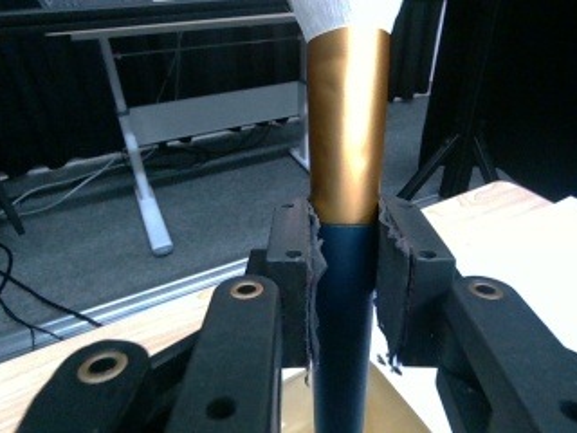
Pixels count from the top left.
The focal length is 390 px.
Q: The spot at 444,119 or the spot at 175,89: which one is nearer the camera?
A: That's the spot at 444,119.
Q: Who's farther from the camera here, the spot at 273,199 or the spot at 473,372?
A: That would be the spot at 273,199.
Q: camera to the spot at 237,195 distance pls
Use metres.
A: The spot at 237,195 sits about 1.70 m away.
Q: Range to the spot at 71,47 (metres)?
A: 1.72 m.
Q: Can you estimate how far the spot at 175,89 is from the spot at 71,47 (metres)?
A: Approximately 0.46 m.
